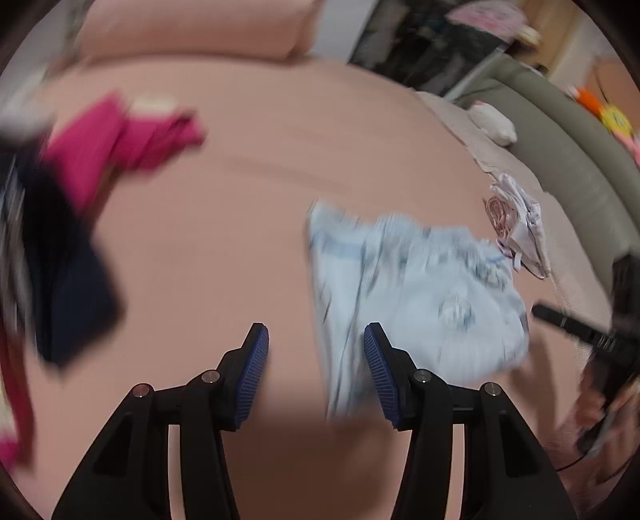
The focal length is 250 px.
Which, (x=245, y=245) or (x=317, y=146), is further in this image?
(x=317, y=146)

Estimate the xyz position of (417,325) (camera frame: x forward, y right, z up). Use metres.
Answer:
(0.161, 0.073, -0.042)

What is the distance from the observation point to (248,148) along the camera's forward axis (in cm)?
24.2

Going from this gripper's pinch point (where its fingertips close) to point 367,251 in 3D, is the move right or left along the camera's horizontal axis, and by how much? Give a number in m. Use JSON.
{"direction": "right", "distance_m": 0.041}

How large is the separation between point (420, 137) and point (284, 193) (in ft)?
1.452

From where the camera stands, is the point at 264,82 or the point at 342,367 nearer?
the point at 342,367

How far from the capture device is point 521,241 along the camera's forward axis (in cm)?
29.7

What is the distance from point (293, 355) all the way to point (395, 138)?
42.4 cm

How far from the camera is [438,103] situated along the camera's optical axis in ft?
2.630

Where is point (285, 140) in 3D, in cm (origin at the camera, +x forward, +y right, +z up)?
(27.3, -3.6, 15.4)

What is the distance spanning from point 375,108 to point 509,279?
480 millimetres

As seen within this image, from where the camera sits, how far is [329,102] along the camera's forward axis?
1.337ft

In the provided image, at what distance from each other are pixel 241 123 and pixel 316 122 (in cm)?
12.1

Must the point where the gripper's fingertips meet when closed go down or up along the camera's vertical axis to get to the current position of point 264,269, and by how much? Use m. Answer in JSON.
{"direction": "up", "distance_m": 0.032}

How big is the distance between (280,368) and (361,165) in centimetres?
25.9

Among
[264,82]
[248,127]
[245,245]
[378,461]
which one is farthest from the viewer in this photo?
[264,82]

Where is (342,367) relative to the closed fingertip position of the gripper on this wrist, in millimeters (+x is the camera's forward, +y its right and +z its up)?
(10, 17, -27)

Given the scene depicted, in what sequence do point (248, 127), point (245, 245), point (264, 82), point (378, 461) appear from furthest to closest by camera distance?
1. point (264, 82)
2. point (248, 127)
3. point (245, 245)
4. point (378, 461)

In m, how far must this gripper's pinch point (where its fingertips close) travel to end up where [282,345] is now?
0.029

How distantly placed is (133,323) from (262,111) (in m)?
0.321

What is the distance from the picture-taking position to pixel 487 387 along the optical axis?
0.208 feet

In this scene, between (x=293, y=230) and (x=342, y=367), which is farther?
(x=293, y=230)

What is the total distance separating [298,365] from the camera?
142mm

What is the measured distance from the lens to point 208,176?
20.2 cm

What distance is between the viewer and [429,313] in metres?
0.169

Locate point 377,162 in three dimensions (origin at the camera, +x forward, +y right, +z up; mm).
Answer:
(315, 88, 144)

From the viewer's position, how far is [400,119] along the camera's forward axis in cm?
50.3
